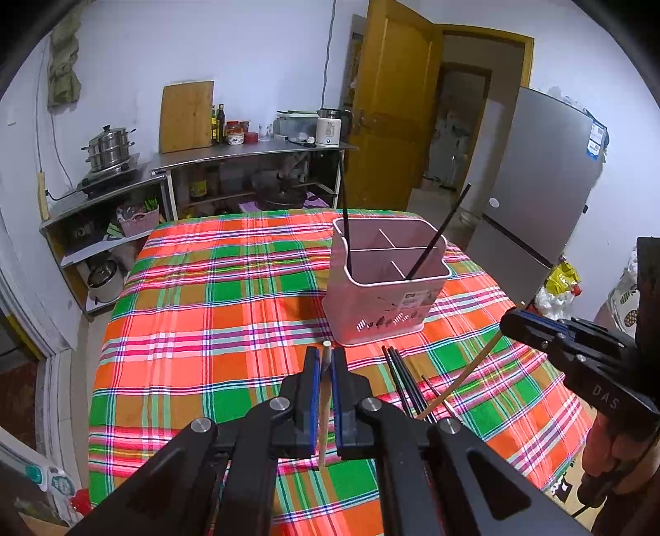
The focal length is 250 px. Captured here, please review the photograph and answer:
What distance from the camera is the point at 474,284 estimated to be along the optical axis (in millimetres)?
475

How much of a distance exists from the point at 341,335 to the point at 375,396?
0.304 ft

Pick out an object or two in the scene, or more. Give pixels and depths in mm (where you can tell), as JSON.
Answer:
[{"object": "desk", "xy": [198, 313], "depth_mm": 337}, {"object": "pink plastic utensil holder", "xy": [386, 285], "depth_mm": 278}, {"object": "pale wooden chopstick", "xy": [325, 406]}]

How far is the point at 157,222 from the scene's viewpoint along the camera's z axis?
1024mm

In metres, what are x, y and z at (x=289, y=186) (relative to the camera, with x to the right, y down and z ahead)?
(-0.250, -0.676, 1.589)

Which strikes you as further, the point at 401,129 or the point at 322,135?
the point at 401,129

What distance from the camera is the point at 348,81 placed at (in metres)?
1.457

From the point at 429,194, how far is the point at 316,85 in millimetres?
2375

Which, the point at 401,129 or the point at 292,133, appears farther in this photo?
the point at 401,129

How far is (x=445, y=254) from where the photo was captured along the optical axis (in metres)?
0.538

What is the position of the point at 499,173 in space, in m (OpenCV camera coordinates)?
(0.865, -0.576, 0.958)

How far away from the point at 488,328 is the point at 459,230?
2448 mm

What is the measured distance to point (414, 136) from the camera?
1.727 metres

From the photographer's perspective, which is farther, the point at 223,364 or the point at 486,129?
the point at 486,129

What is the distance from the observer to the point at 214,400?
25.1 centimetres

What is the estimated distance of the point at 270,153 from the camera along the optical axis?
3.792 feet

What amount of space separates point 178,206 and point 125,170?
0.521 m

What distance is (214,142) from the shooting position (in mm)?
1261
